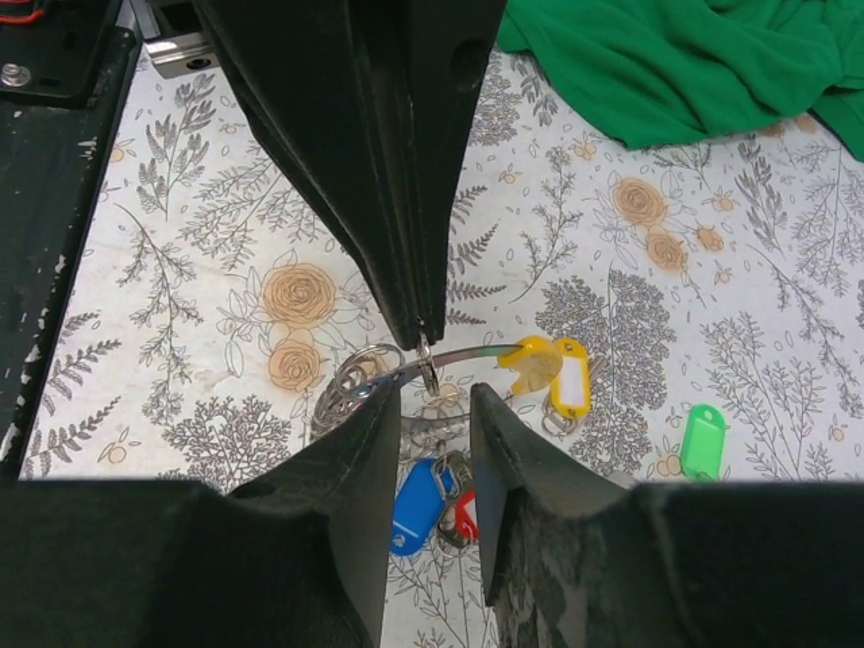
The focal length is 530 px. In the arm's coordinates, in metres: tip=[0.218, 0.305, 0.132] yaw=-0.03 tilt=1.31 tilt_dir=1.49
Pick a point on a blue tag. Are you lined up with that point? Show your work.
Blue tag: pixel (419, 506)
Going straight down, the gripper lands at: (390, 471)
Offset right in the image ≈ 0.015 m
Offset up in the image ≈ -0.018 m
Image right, in the arm's axes = (cos(yaw), sin(yaw)) = (cos(-0.03), sin(-0.03)) = (1.000, -0.030)
Image up, in the arm's axes = (-sin(yaw), cos(yaw)) = (0.030, 1.000)
Move = offset right * image right + offset up * image up = 0.015 * (1.000, -0.030) + (-0.018) * (0.030, 1.000) = (0.014, -0.018) m
Target = tip + move = (0.218, 0.305) + (0.014, -0.018) = (0.232, 0.287) m
Distance to move = sqrt(0.014^2 + (-0.018)^2) = 0.023 m
Lined up (within 0.02 m)? 0.023 >= 0.02, so no
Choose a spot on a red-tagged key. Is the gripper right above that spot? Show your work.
Red-tagged key: pixel (463, 520)
Going straight down, the gripper lands at: (390, 471)
Offset right in the image ≈ 0.037 m
Offset up in the image ≈ -0.023 m
Image right, in the arm's axes = (cos(yaw), sin(yaw)) = (cos(-0.03), sin(-0.03)) = (1.000, -0.030)
Image up, in the arm's axes = (-sin(yaw), cos(yaw)) = (0.030, 1.000)
Move = offset right * image right + offset up * image up = 0.037 * (1.000, -0.030) + (-0.023) * (0.030, 1.000) = (0.036, -0.024) m
Target = tip + move = (0.218, 0.305) + (0.036, -0.024) = (0.254, 0.281) m
Distance to move = sqrt(0.036^2 + (-0.024)^2) = 0.043 m
Lined up (within 0.02 m)? 0.043 >= 0.02, so no
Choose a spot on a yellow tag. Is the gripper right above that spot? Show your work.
Yellow tag: pixel (571, 385)
Going straight down, the gripper lands at: (390, 471)
Offset right in the image ≈ 0.099 m
Offset up in the image ≈ 0.048 m
Image right, in the arm's axes = (cos(yaw), sin(yaw)) = (cos(-0.03), sin(-0.03)) = (1.000, -0.030)
Image up, in the arm's axes = (-sin(yaw), cos(yaw)) = (0.030, 1.000)
Move = offset right * image right + offset up * image up = 0.099 * (1.000, -0.030) + 0.048 * (0.030, 1.000) = (0.100, 0.045) m
Target = tip + move = (0.218, 0.305) + (0.100, 0.045) = (0.318, 0.350) m
Distance to move = sqrt(0.100^2 + 0.045^2) = 0.110 m
Lined up (within 0.02 m)? 0.110 >= 0.02, so no
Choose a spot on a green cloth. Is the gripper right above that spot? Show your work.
Green cloth: pixel (655, 70)
Going straight down, the gripper lands at: (390, 471)
Offset right in the image ≈ 0.176 m
Offset up in the image ≈ 0.278 m
Image right, in the arm's axes = (cos(yaw), sin(yaw)) = (cos(-0.03), sin(-0.03)) = (1.000, -0.030)
Image up, in the arm's axes = (-sin(yaw), cos(yaw)) = (0.030, 1.000)
Move = offset right * image right + offset up * image up = 0.176 * (1.000, -0.030) + 0.278 * (0.030, 1.000) = (0.184, 0.273) m
Target = tip + move = (0.218, 0.305) + (0.184, 0.273) = (0.402, 0.578) m
Distance to move = sqrt(0.184^2 + 0.273^2) = 0.329 m
Lined up (within 0.02 m)? 0.329 >= 0.02, so no
